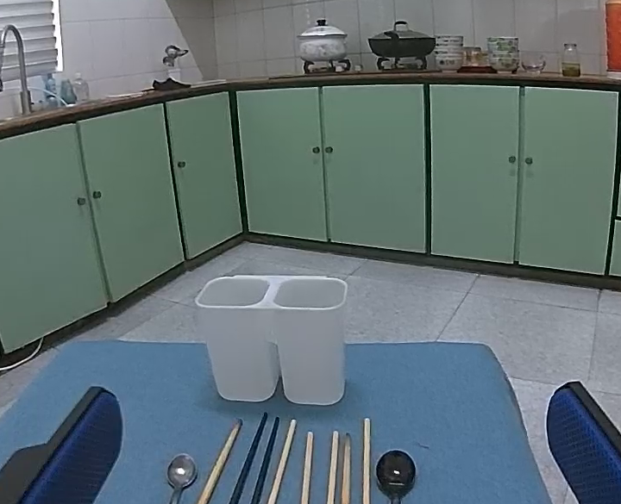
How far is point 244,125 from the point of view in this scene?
2423 mm

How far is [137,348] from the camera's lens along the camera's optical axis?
69.1 centimetres

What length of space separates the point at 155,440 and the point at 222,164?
2010 millimetres

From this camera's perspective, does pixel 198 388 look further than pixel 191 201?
No

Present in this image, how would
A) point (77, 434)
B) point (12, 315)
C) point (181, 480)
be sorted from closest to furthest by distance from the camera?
point (77, 434)
point (181, 480)
point (12, 315)

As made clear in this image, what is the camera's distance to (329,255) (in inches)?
94.31

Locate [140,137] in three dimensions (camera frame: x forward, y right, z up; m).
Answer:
(1.954, -0.664, 0.441)

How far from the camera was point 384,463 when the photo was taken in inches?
17.48

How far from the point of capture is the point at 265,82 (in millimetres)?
2286

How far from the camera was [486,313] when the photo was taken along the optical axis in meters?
1.752

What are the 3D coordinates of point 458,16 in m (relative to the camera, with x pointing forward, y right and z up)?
(2.243, 0.686, 1.102)

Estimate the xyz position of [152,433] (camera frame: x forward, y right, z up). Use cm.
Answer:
(51.9, -16.7, -19.1)

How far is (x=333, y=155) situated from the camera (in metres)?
2.233

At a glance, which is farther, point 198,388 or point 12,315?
point 12,315

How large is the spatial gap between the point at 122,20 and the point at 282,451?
2507mm

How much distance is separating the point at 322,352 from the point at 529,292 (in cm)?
155.8

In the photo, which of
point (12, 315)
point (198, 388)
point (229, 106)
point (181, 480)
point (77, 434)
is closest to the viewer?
point (77, 434)

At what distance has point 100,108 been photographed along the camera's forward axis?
176.3cm

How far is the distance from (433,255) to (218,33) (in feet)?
6.224

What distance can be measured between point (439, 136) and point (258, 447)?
5.514 feet

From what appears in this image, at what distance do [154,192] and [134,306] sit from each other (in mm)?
459

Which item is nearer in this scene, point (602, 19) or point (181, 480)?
point (181, 480)

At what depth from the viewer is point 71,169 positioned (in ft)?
5.544
